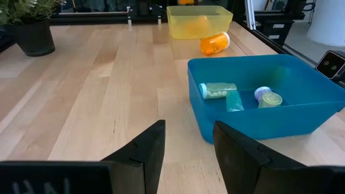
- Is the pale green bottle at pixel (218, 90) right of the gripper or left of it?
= right
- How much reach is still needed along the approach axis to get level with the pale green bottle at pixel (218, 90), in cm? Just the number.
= 18.3
